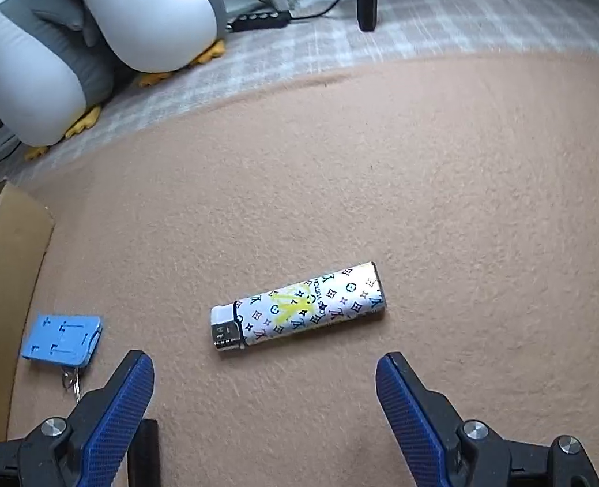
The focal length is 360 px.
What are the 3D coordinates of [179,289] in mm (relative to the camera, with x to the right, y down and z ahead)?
(-69, 26, 195)

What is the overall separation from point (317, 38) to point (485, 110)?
167mm

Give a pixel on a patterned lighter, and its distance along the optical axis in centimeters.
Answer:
(300, 314), 15.5 centimeters

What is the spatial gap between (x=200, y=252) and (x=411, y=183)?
12.5cm

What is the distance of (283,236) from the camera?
0.190 metres

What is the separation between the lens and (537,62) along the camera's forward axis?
19.7 cm

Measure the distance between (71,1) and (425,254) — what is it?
1.349 feet

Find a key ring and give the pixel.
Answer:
(62, 340)

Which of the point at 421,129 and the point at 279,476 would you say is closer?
the point at 279,476

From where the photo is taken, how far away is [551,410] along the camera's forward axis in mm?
110

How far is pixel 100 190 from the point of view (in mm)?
272

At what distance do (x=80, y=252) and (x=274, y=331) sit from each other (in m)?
0.185

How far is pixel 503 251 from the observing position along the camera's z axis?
15.0 cm

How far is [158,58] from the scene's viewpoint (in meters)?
0.301

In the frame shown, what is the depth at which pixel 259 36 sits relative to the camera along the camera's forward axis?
318 mm

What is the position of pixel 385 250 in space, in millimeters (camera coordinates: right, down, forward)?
(42, 3, 169)

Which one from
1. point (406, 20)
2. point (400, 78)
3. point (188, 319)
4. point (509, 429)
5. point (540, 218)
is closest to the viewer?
point (509, 429)

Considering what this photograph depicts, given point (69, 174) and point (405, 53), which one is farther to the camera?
point (69, 174)

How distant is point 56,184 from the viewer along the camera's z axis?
1.021 ft
